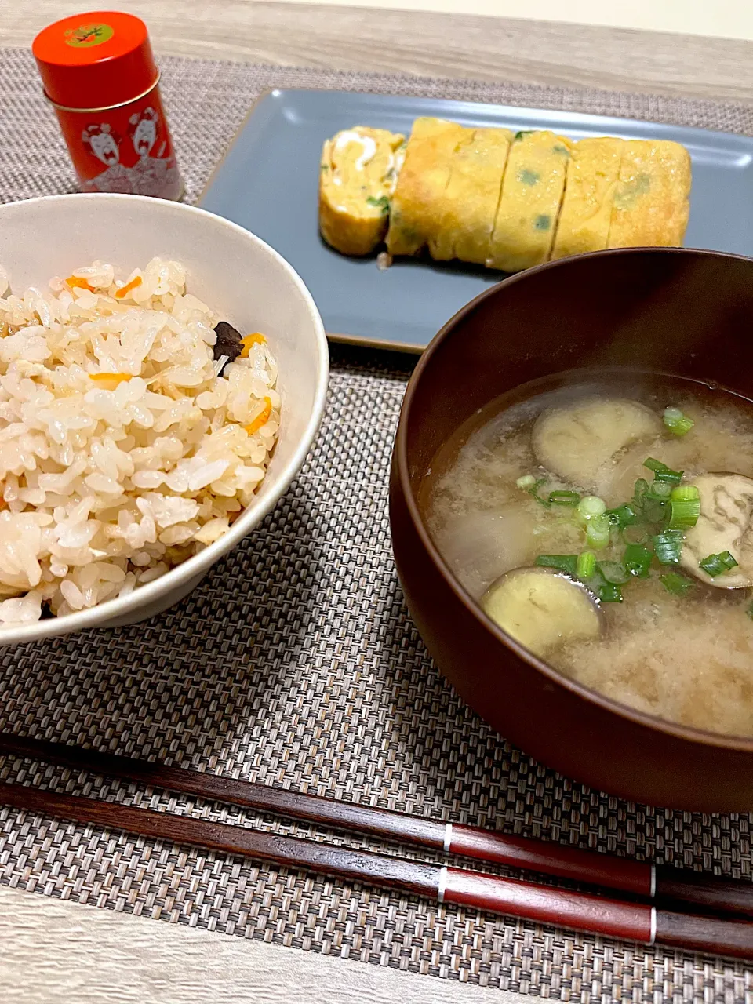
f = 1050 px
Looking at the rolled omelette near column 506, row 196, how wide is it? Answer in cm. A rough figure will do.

5 cm wide.

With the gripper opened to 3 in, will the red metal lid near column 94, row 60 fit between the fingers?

Yes

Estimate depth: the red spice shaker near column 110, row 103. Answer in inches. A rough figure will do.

I'd say 13 in.

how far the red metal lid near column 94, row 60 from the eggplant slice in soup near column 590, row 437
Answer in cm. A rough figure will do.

My estimate is 20 cm.

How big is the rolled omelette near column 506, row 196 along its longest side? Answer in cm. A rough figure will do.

I make the rolled omelette near column 506, row 196 about 12 cm.

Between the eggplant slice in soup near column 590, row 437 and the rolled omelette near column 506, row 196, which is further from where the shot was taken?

Looks like the rolled omelette.

